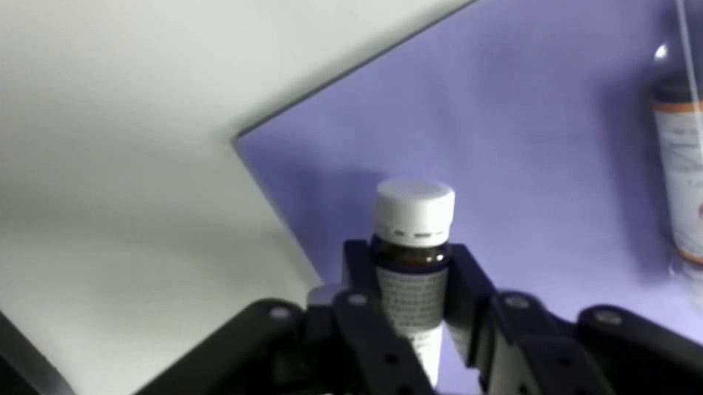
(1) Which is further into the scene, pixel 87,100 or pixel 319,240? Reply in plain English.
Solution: pixel 319,240
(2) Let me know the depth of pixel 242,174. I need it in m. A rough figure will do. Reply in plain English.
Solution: Looks like 0.17 m.
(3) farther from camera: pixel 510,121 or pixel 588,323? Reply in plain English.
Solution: The more distant is pixel 510,121.
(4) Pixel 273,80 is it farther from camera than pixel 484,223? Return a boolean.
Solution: False
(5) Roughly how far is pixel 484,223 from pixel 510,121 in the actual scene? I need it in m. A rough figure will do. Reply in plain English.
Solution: Looks like 0.03 m.
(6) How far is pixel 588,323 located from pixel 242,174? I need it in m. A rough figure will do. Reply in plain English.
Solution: The distance is about 0.10 m.
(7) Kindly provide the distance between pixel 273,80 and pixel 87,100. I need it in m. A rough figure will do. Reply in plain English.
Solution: About 0.05 m.
